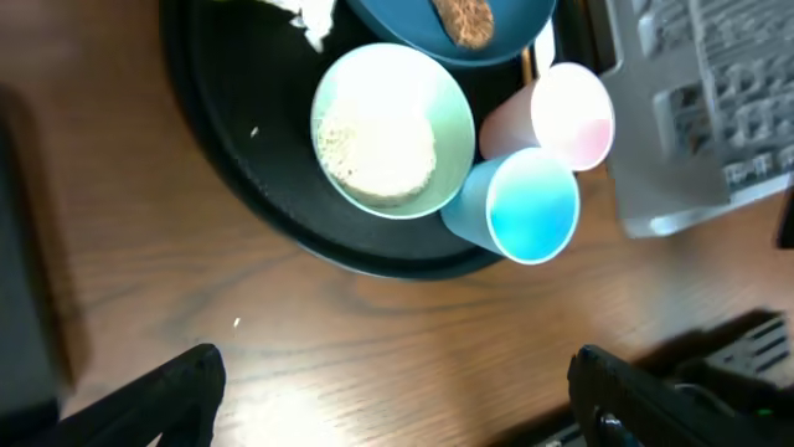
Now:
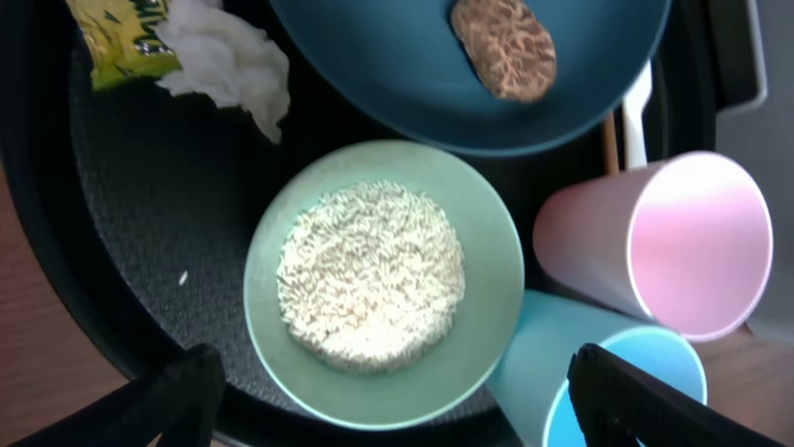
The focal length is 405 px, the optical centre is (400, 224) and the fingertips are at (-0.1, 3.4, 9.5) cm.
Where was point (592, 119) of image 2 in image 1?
[515, 51]
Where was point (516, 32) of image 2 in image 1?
[469, 2]
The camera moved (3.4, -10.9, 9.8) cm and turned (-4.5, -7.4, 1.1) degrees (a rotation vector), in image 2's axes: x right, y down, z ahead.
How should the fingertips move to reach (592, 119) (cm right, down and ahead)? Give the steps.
Match in image 1: (515, 51)
Lens distortion: small
With the camera's turn undone = (515, 51) rotated by (4.5, 7.4, -1.1) degrees = (576, 0)
Parallax in y = 0 - 119 = -119 px
Pixels from centre = 0 - 224 = -224 px
Depth = (focal length * move down - pixels from centre * move ahead) / parallax = (405 * (-10.9) - (-224) * 9.8) / (-119) = (-4414.5 - (-2195.2)) / (-119) = -2219.3 / (-119) = 18.6 cm
Right of the camera = (x - centre x) * depth / focal length = (592 - 400) * 18.6 / 405 = 8.8 cm
Down from the camera = (y - centre y) * depth / focal length = (119 - 224) * 18.6 / 405 = -4.8 cm
Offset = (right, down, depth) - fingertips = (8.8, -4.8, 18.6) - (-0.1, 3.4, 9.5) = (8.9, -8.2, 9.1) cm
Between the fingers? no
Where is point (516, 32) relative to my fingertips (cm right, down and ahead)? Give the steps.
Match in image 1: (469, 2)
Lens distortion: small
With the camera's turn undone = (469, 2) rotated by (4.5, 7.4, -1.1) degrees = (524, -51)
Parallax in y = -51 - 32 = -83 px
Pixels from centre = -51 - 224 = -275 px
Depth = (focal length * move down - pixels from centre * move ahead) / parallax = (405 * (-10.9) - (-275) * 9.8) / (-83) = (-4414.5 - (-2695)) / (-83) = -1719.5 / (-83) = 20.7 cm
Right of the camera = (x - centre x) * depth / focal length = (516 - 400) * 20.7 / 405 = 5.9 cm
Down from the camera = (y - centre y) * depth / focal length = (32 - 224) * 20.7 / 405 = -9.8 cm
Offset = (right, down, depth) - fingertips = (5.9, -9.8, 20.7) - (-0.1, 3.4, 9.5) = (6.0, -13.2, 11.2) cm
Between the fingers? no
